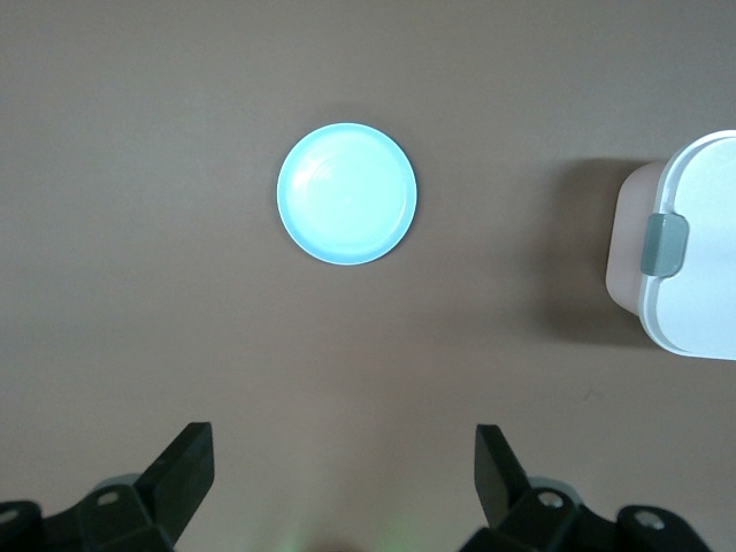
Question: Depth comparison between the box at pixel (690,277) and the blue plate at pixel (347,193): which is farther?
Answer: The blue plate is the farther one.

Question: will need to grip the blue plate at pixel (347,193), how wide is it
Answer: Approximately 18.7 cm.

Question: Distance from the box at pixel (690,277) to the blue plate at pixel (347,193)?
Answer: Best guess: 40.8 cm.

